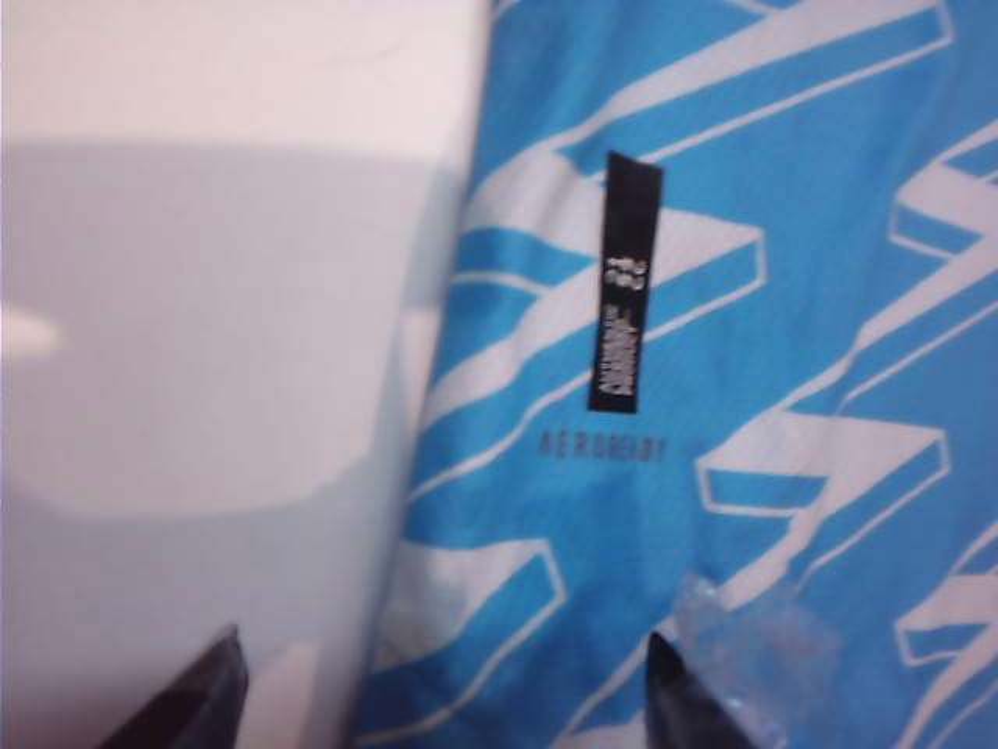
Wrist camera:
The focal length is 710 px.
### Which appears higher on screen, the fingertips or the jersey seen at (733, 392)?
the jersey seen at (733, 392)

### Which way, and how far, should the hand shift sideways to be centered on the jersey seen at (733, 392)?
right 0.058 meters

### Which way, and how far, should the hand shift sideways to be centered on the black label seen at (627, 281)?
right 0.032 meters

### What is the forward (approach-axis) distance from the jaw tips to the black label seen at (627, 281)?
0.072 meters

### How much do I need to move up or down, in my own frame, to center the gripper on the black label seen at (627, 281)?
up 0.026 meters

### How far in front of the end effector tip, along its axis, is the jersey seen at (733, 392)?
0.073 meters

